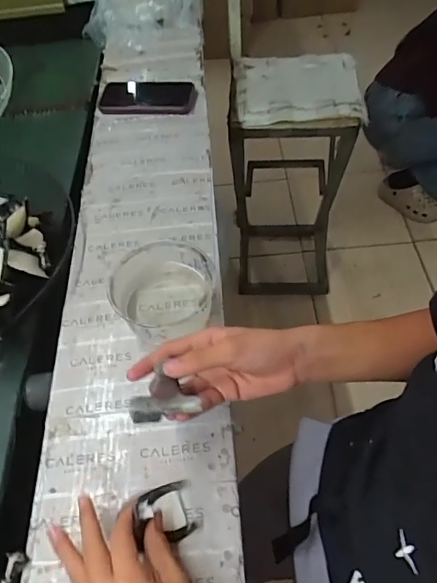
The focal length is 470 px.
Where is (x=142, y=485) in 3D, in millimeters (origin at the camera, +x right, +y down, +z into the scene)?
(-73, 187, 451)

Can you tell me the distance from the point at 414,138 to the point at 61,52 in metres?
1.160

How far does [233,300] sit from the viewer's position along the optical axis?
5.147 feet

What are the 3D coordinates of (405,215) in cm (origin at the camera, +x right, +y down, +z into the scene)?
(72.4, -29.2, 180.9)

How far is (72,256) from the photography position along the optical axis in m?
0.636

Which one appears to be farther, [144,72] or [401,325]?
[144,72]

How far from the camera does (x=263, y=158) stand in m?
1.459

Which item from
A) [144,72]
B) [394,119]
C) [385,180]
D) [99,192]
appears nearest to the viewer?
[99,192]

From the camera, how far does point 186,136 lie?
0.764 m

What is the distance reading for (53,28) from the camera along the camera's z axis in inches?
45.80

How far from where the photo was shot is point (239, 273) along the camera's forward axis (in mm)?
1622

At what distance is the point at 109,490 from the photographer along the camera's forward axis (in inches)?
17.70

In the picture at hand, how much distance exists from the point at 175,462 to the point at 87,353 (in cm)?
16.5

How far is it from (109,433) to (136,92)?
1.931 feet

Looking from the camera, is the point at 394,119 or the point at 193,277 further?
the point at 394,119

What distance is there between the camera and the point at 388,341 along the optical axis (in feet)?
1.506

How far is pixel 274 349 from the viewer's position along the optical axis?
429 millimetres

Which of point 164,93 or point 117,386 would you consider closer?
point 117,386

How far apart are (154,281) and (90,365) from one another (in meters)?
0.125

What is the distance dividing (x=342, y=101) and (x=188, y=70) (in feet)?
1.292

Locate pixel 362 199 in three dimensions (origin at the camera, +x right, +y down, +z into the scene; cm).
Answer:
(54.5, -34.7, 177.2)

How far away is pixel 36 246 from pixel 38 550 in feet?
1.229

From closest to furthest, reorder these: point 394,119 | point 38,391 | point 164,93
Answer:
point 38,391, point 164,93, point 394,119
